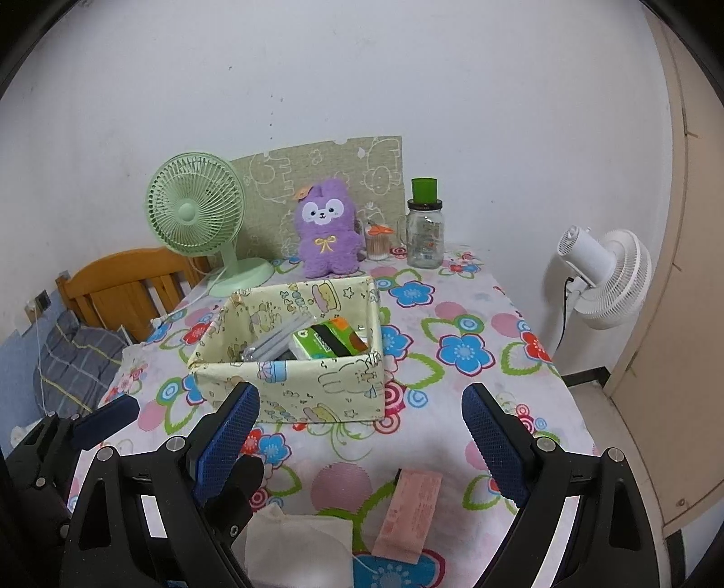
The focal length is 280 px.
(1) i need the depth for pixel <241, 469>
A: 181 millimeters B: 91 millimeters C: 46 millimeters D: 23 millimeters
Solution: B
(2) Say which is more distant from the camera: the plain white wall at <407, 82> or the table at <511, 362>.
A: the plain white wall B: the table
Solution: A
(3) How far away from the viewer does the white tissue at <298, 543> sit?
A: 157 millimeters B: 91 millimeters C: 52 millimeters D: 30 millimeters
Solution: A
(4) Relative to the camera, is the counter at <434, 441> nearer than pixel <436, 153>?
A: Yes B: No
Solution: A
